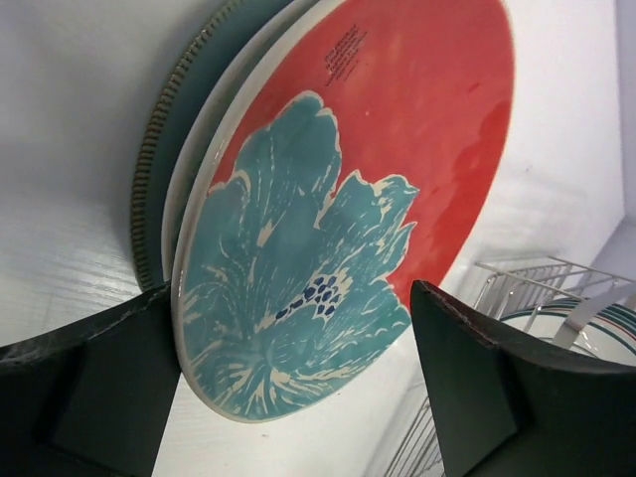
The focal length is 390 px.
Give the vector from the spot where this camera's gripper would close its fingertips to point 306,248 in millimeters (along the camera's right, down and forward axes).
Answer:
(1, -14, 25)

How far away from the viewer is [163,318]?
4.67 inches

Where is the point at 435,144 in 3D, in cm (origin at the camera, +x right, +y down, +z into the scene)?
(6.0, -5.0, 20.0)

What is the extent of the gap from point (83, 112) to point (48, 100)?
0.034ft

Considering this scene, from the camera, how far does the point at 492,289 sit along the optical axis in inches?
17.94

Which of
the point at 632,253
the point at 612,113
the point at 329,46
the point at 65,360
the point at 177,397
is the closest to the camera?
the point at 65,360

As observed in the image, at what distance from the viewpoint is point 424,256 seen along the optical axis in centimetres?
24.8

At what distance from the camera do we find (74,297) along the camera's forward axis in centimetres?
16.2

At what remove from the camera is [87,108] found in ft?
0.440

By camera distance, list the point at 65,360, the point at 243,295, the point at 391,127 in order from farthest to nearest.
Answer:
the point at 391,127 → the point at 243,295 → the point at 65,360

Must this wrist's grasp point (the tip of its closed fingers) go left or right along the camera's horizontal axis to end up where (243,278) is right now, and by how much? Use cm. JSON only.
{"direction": "left", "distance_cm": 2.2}

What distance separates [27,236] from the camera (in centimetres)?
14.0

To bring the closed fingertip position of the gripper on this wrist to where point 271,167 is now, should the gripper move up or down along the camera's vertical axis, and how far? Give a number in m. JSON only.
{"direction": "up", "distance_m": 0.043}

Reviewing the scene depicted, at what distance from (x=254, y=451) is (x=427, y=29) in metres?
0.308

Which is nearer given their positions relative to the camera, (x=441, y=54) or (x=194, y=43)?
(x=194, y=43)

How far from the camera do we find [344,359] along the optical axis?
0.772 feet

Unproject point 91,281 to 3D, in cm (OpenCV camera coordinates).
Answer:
(-9.5, 1.7, 16.3)

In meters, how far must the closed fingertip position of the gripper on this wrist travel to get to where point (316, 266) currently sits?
0.037

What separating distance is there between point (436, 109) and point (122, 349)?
164 millimetres

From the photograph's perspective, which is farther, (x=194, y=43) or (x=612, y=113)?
(x=612, y=113)

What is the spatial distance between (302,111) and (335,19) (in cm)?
3.0

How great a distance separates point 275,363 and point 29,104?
0.142 meters

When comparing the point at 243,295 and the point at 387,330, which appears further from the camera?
the point at 387,330

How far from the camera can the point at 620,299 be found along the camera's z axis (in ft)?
1.218

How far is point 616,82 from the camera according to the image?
41.6cm

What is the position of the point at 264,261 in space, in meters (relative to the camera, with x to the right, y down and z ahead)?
(-0.021, 0.008, 0.156)

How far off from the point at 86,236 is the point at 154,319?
6.6cm
